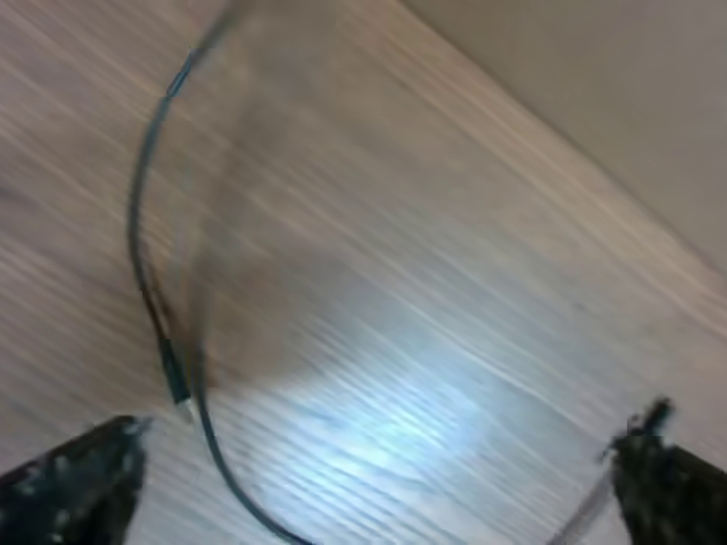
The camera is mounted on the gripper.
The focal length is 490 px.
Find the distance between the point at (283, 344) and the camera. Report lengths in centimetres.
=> Relative to the camera, the point at (283, 344) sits at a depth of 30.0cm.
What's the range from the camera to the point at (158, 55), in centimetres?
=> The point at (158, 55) has a depth from the camera of 30.7cm.
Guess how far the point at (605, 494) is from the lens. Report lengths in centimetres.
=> From where the picture was taken, the point at (605, 494) is about 33.1cm away.
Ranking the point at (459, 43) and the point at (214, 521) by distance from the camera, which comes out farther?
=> Depth comparison of the point at (459, 43) and the point at (214, 521): the farther is the point at (459, 43).
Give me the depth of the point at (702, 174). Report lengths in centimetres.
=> Relative to the camera, the point at (702, 174) sits at a depth of 29.5cm.
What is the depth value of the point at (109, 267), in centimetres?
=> Seen from the camera, the point at (109, 267) lies at a depth of 28.5cm.
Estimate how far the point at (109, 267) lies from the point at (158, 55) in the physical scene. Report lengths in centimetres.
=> The 3D distance between the point at (158, 55) and the point at (109, 267) comes to 13.4cm.
